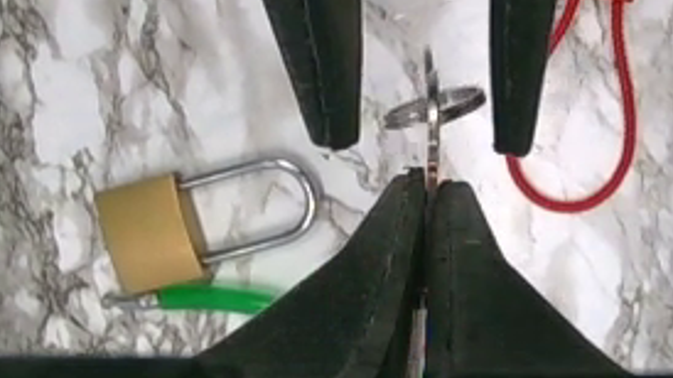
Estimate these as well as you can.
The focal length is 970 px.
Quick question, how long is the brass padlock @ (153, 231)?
11.5 cm

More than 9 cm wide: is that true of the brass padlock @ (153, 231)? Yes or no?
no

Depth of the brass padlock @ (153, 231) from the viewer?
49.1 cm

